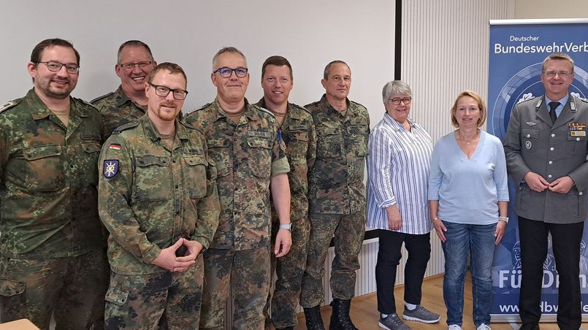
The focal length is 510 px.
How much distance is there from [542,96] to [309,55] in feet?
5.39

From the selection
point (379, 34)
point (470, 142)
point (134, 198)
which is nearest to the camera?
point (134, 198)

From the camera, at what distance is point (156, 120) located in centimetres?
226

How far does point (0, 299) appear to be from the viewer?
223cm

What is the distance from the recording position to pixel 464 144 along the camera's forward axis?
3.30 metres

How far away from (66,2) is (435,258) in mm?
3887

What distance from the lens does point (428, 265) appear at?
490 centimetres

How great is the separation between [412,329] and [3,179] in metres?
2.81

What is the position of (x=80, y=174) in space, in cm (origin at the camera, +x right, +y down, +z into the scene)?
(-99, 4, 234)

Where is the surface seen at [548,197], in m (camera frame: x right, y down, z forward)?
(1.62, 0.21, 3.24)

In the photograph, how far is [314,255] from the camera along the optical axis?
3.22m

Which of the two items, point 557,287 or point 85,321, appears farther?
point 557,287

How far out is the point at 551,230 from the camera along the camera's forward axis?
330 cm

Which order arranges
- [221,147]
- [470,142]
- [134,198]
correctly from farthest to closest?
[470,142] → [221,147] → [134,198]

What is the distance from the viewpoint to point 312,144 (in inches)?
124

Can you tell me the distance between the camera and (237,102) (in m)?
2.62

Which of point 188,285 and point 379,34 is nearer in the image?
point 188,285

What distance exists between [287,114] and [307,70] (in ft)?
2.89

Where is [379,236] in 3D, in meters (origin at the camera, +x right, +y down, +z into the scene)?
(0.60, 0.50, 3.57)

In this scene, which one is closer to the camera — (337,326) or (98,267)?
(98,267)

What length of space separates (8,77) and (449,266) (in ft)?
9.37

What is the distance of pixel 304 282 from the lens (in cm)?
327

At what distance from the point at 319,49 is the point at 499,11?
2.52 m
